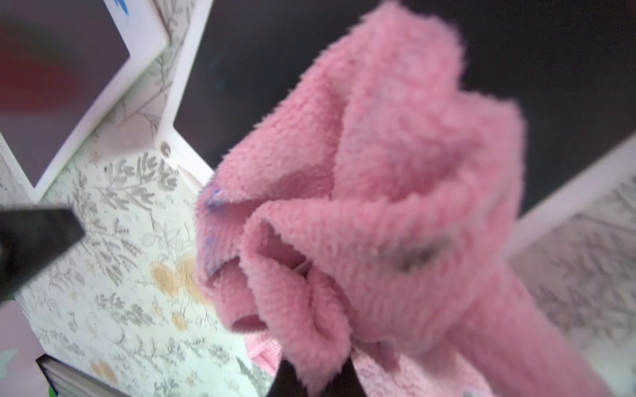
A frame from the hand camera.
[request] What is the distance between the camera and point (200,111), in cm? Answer in JSON.
[reply] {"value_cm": 10.4}
[request] Is the camera more than 4 centimetres away from point (561,278)? Answer in JSON.
[reply] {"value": true}
[request] i need the depth for point (226,197)
I need it in cm. Answer in JSON.
[reply] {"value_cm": 7.9}
